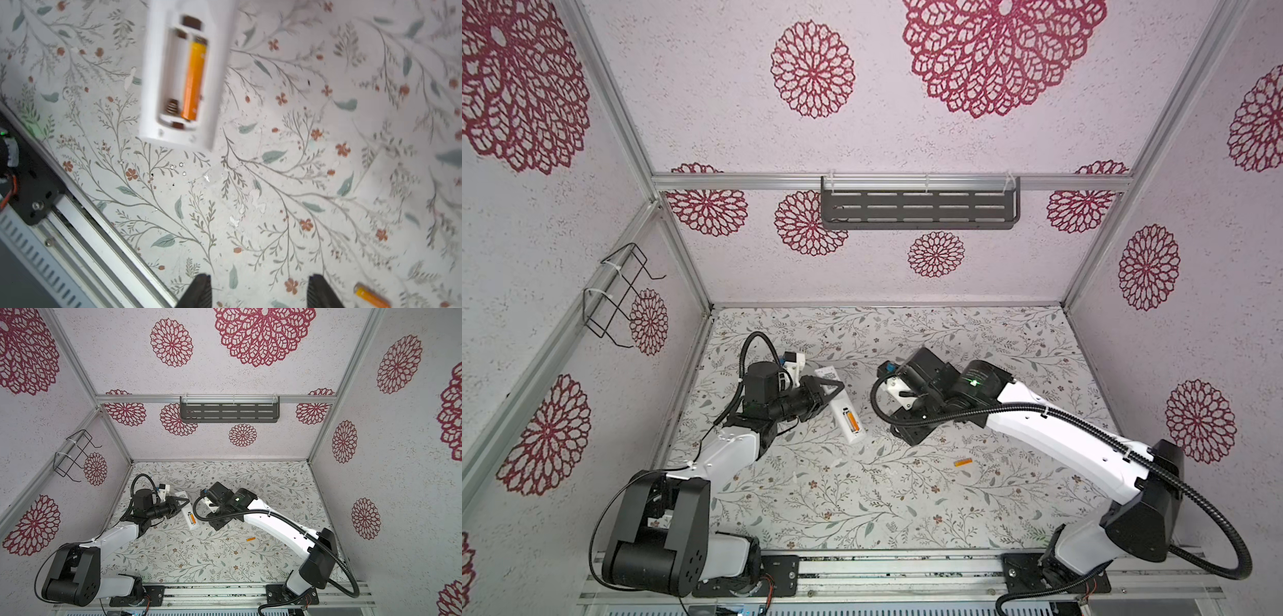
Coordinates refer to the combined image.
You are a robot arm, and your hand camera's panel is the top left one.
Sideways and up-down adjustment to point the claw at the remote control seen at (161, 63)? Left: 5.4 centimetres, up: 7.3 centimetres.
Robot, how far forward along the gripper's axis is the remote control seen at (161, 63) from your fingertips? 7.9 centimetres.
